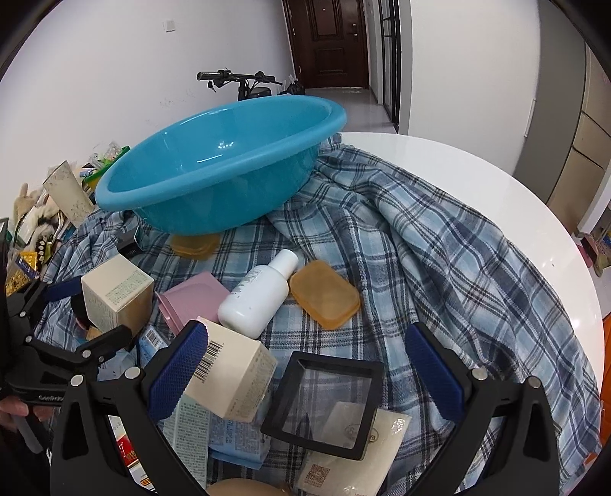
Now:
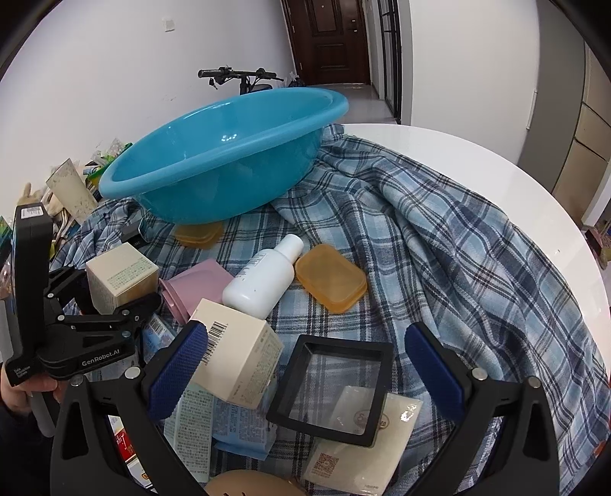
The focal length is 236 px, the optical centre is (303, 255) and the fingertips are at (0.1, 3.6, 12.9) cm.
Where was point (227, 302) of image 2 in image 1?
[222, 318]
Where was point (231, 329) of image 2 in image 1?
[226, 349]
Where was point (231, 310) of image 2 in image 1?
[226, 330]
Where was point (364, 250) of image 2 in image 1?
[358, 268]
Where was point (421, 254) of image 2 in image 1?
[415, 273]
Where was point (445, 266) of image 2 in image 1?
[437, 285]
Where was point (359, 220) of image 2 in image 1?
[354, 237]
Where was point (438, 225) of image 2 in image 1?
[433, 242]
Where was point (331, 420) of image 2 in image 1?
[323, 433]
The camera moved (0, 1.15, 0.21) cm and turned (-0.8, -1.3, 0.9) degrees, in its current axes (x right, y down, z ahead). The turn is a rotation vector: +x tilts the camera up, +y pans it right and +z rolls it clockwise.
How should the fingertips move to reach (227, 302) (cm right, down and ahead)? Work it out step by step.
Match in image 1: (222, 318)
Lens distortion: too large to triangulate
Estimated depth ≈ 16.7 cm
Right of the camera ≈ -5.8 cm
Down from the camera ≈ 3.5 cm
Offset = (right, down, depth) - fingertips = (-5.8, 3.5, 16.7) - (0.1, 3.6, 12.9) = (-5.9, -0.1, 3.8) cm
Would closing now pinch that exact spot? no
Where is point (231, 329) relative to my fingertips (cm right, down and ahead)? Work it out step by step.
Match in image 1: (226, 349)
Lens distortion: too large to triangulate
Estimated depth ≈ 12.3 cm
Right of the camera ≈ -4.1 cm
Down from the camera ≈ 4.2 cm
Offset = (right, down, depth) - fingertips = (-4.1, 4.2, 12.3) - (0.1, 3.6, 12.9) = (-4.2, 0.6, -0.6) cm
Would closing now pinch that exact spot? maybe
